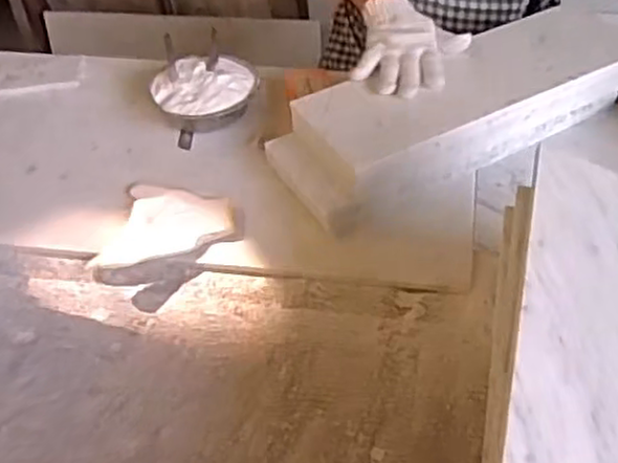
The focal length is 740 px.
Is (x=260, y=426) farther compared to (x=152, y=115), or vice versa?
(x=152, y=115)

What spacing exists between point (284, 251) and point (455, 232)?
0.198 metres

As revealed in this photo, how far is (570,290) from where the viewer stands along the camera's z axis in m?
0.523

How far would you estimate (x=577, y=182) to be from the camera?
1.988ft

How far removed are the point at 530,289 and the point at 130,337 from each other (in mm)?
439

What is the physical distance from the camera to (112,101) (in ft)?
3.472

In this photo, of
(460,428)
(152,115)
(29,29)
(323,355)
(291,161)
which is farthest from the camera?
(29,29)

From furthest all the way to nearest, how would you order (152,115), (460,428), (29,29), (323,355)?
(29,29) → (152,115) → (323,355) → (460,428)

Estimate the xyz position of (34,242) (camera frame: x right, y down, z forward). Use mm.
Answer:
(-321, 13, 883)

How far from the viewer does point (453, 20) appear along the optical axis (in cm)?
115.9

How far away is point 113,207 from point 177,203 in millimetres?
83

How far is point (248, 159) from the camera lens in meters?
0.932

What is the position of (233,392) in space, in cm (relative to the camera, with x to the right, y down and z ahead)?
(-7.3, 15.6, 72.7)

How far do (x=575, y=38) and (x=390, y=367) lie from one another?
51.9cm

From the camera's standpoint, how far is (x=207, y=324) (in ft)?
2.589

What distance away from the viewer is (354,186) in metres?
0.812

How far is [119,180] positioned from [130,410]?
0.322 metres

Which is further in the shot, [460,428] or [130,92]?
[130,92]

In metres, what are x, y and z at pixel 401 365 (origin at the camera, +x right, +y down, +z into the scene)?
(0.093, 0.133, 0.733)

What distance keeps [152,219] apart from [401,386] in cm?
35.0

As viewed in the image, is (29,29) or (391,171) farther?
(29,29)

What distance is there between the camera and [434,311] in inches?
30.42

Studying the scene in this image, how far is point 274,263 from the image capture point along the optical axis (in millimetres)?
835
